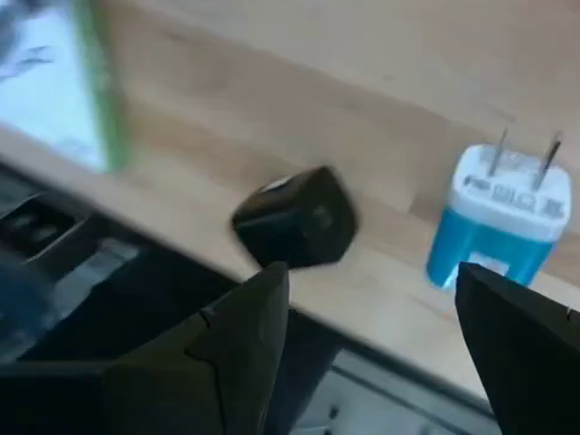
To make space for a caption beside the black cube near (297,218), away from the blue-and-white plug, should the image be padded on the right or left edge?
left

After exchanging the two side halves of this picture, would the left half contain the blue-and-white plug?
yes

